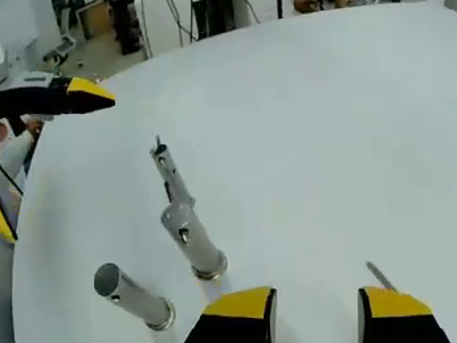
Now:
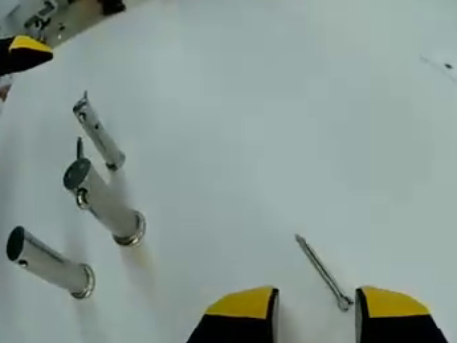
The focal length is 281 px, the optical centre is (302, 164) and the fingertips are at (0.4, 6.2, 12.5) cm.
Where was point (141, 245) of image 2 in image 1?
[220, 280]
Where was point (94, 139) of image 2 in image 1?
[170, 183]
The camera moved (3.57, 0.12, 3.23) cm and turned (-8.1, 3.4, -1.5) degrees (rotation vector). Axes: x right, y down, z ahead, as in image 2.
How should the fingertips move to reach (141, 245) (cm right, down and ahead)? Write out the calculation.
Match in image 1: (220, 280)
Lens distortion: too large to triangulate
Depth by eye ≈ 15.3 cm
Right of the camera ≈ -10.3 cm
Down from the camera ≈ 5.2 cm
Offset = (right, down, depth) - fingertips = (-10.3, 5.2, 15.3) - (0.4, 6.2, 12.5) = (-10.7, -1.0, 2.8) cm
Between the fingers? no
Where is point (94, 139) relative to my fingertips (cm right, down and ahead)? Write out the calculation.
Match in image 1: (170, 183)
Lens distortion: too large to triangulate
Depth by eye ≈ 16.1 cm
Right of the camera ≈ -15.0 cm
Down from the camera ≈ -1.8 cm
Offset = (right, down, depth) - fingertips = (-15.0, -1.8, 16.1) - (0.4, 6.2, 12.5) = (-15.4, -8.0, 3.6) cm
Between the fingers? no
